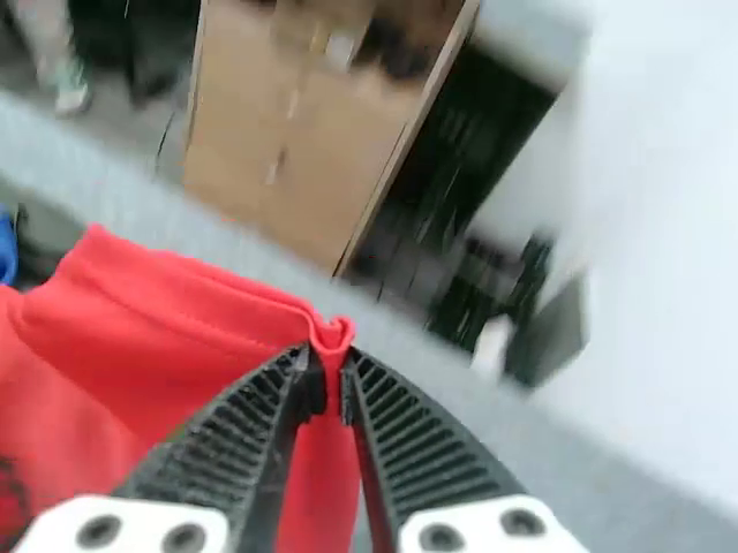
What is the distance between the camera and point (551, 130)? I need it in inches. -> 51.4 inches
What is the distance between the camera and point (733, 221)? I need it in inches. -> 31.3 inches
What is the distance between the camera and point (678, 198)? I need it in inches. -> 38.2 inches
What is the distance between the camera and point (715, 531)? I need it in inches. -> 19.8 inches
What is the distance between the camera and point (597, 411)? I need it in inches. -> 34.9 inches
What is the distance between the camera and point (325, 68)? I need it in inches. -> 36.0 inches
